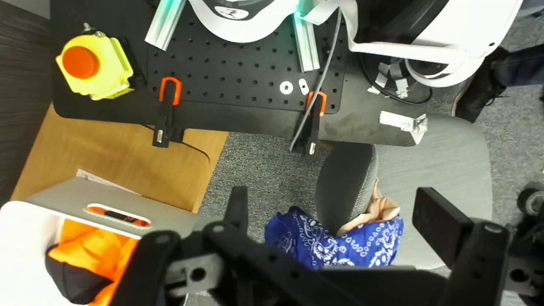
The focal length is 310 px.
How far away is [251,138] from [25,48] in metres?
0.775

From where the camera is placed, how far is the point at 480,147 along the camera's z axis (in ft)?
2.799

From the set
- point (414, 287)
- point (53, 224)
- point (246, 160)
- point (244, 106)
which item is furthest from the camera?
point (246, 160)

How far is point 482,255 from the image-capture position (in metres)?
0.093

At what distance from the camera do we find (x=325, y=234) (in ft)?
1.730

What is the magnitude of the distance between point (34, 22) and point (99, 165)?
16.02 inches

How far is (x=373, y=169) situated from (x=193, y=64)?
1.161 ft

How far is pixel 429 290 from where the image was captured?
87 mm

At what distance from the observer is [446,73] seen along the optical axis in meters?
0.395

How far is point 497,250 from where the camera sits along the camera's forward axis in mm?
98

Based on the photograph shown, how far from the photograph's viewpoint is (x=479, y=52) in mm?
315

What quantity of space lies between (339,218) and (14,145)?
79.6cm

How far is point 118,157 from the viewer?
601 millimetres

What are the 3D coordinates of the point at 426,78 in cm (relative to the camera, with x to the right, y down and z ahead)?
(20.1, -10.1, 41.1)

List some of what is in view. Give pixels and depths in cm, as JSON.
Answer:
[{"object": "bin", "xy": [170, 216], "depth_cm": 56.9}, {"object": "yellow emergency stop", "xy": [91, 68], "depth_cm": 40.4}, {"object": "bandana", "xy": [335, 246], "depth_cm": 50.5}, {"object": "black robot table", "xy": [255, 91], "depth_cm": 49.4}, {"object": "wooden stand", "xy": [165, 165], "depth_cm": 61.1}]

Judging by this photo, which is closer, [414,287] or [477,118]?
[414,287]

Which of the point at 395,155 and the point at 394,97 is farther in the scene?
the point at 395,155

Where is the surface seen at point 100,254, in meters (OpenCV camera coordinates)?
(-0.310, 0.179, 0.561)
